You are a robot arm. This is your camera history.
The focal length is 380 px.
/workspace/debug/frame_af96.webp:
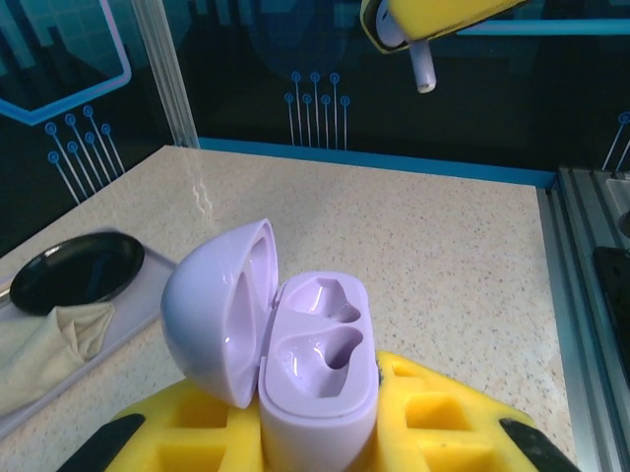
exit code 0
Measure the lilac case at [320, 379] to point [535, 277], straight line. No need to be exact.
~18 inches
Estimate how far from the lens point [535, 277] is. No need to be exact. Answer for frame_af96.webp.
~17 inches
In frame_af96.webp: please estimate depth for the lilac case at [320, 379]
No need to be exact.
~3 inches
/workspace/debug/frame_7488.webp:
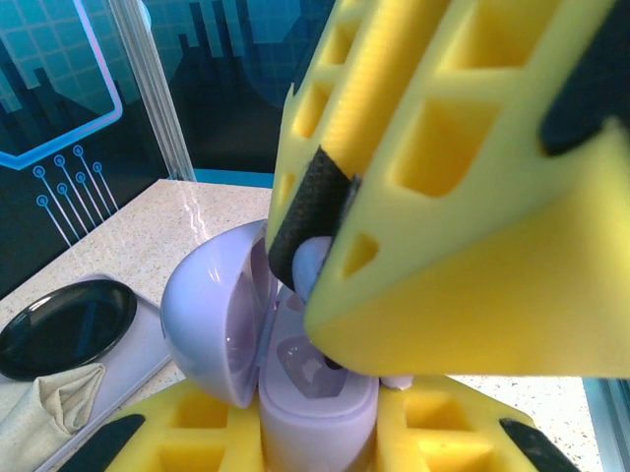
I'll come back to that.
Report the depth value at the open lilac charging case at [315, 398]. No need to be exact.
~2 inches
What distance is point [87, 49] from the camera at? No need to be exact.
~24 inches
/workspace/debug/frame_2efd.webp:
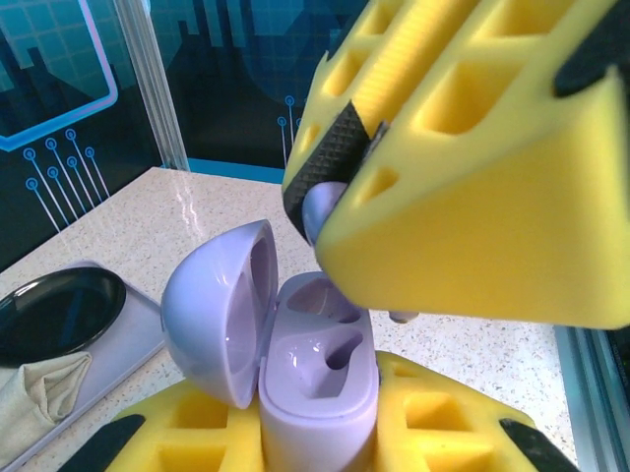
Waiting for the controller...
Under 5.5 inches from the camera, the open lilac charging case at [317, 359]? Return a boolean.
True
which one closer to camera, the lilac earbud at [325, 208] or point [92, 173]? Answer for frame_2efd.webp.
The lilac earbud at [325, 208]
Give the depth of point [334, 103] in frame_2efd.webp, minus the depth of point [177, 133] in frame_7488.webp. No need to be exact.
-27 inches
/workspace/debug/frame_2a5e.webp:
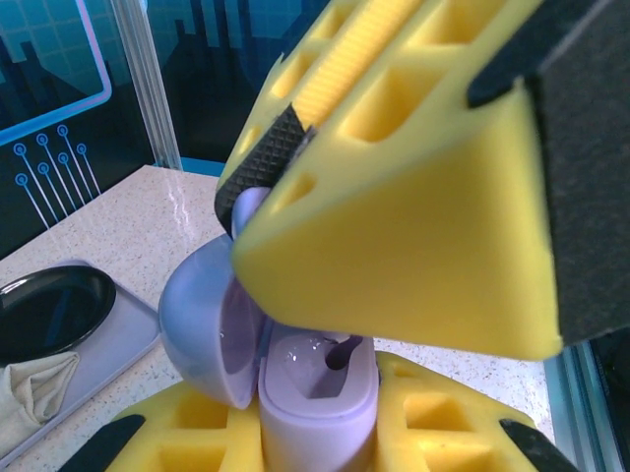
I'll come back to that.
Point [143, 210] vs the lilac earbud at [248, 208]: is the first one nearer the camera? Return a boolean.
False
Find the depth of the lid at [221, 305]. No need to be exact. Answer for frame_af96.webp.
~2 inches
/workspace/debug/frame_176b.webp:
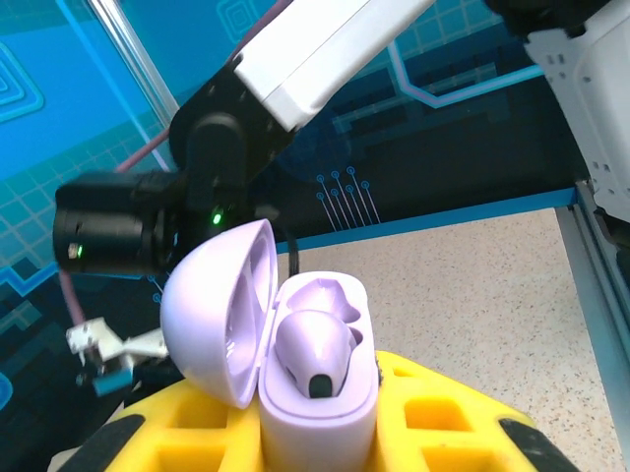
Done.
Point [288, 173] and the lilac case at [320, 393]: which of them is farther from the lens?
Point [288, 173]
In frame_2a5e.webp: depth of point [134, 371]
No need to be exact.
~15 inches
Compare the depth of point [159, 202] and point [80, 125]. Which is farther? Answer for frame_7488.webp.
Point [159, 202]
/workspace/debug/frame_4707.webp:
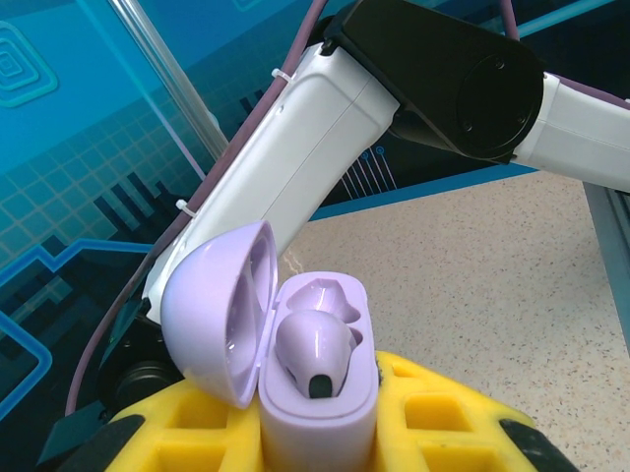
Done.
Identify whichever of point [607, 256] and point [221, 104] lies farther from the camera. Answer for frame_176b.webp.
Point [607, 256]
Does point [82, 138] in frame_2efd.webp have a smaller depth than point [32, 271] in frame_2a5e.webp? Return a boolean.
False
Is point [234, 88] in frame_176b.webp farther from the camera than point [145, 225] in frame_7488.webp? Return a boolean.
False
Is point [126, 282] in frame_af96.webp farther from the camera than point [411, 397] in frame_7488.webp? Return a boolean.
True
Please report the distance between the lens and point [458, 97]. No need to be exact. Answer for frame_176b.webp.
~26 inches
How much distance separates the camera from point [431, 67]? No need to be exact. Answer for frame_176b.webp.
~25 inches
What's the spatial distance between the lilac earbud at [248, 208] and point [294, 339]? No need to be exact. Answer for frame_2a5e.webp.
~1 inch
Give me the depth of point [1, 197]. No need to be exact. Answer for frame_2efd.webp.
~21 inches
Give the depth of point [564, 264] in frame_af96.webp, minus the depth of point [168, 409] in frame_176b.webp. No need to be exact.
16 inches
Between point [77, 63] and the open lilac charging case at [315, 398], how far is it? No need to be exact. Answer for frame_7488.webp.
~28 inches
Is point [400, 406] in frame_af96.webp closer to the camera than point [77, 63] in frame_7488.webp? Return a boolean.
True
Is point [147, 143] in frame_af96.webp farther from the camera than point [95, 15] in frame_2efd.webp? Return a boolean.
True
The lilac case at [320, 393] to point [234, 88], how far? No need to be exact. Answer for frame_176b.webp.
~8 inches
